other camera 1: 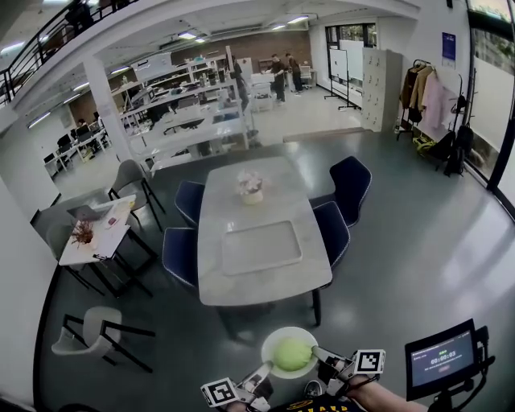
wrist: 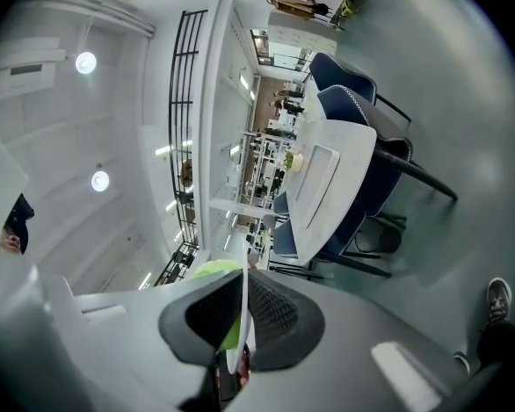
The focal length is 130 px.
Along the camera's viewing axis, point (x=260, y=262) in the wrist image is 1.73 m out.
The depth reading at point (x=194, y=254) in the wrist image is 5.49 m.
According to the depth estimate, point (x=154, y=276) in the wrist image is 5.46 m from the camera.
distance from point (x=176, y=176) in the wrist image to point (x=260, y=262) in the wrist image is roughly 3.92 m
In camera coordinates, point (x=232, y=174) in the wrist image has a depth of 3.61 m.
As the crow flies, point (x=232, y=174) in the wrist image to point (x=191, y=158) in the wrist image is 1.44 m.
